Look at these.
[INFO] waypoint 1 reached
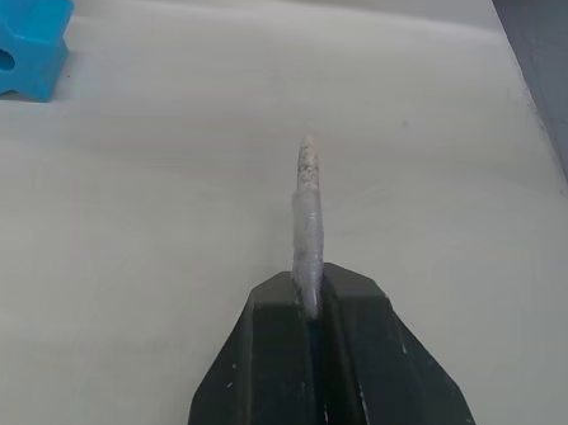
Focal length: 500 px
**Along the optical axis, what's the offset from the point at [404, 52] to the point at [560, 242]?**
-6.3 cm

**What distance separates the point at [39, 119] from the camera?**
15.4 cm

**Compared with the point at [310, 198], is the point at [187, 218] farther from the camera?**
yep

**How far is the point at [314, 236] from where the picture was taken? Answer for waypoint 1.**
9.9 cm

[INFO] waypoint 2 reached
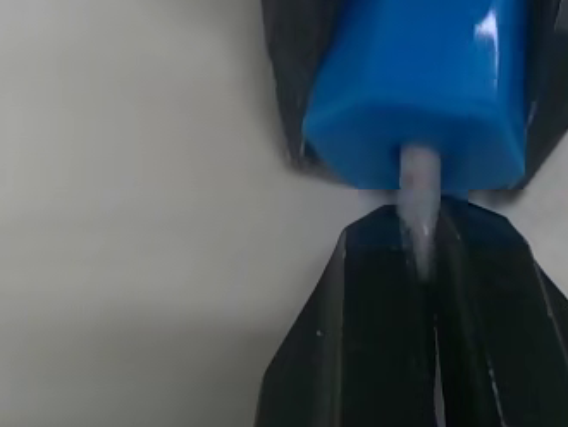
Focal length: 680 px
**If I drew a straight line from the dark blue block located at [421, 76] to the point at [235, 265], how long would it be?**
3.7 cm

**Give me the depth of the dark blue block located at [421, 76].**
8.4 cm

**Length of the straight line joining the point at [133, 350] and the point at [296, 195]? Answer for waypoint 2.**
3.1 cm

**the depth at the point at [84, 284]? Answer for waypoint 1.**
11.6 cm

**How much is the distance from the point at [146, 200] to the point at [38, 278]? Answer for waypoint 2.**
1.8 cm

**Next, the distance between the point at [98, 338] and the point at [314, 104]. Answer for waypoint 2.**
4.2 cm

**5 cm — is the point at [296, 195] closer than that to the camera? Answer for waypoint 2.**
nope

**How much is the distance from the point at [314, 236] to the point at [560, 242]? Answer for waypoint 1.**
9.1 cm

